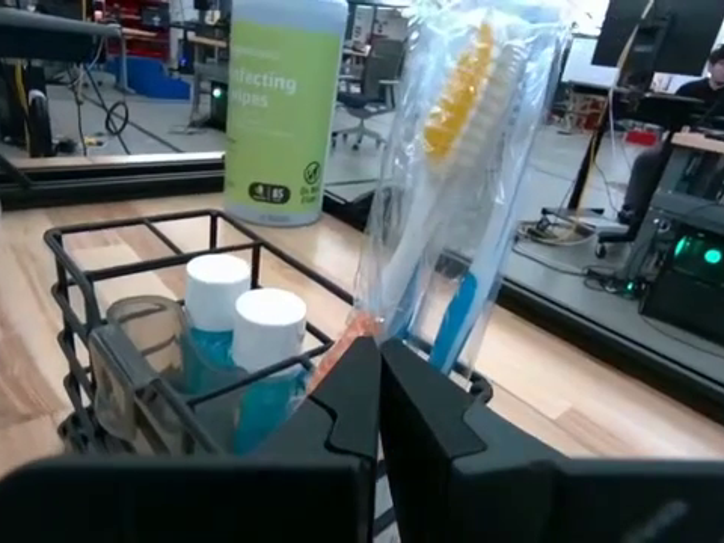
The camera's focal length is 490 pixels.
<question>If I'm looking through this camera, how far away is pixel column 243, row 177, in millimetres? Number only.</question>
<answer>471</answer>
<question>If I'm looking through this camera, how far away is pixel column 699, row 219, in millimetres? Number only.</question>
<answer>2624</answer>
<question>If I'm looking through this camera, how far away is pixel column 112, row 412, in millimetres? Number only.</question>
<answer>131</answer>
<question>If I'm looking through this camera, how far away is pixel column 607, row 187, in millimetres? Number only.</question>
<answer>4173</answer>
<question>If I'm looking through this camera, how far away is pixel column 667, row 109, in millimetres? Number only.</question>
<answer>3106</answer>
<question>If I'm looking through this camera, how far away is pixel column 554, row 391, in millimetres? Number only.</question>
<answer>313</answer>
